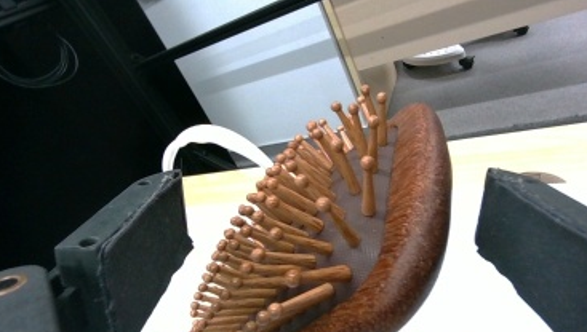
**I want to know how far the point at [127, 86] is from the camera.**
Roughly 4.6 ft.

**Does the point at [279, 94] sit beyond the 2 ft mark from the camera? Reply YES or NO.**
YES.

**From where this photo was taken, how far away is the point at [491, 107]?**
I'd estimate 4.4 ft.

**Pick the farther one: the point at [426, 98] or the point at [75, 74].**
The point at [426, 98] is the more distant one.

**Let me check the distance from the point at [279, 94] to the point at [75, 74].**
Roughly 2.6 ft.

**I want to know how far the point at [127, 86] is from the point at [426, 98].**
Best guess: 4.2 ft.

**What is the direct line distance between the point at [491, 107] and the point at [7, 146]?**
Estimated: 5.7 ft.

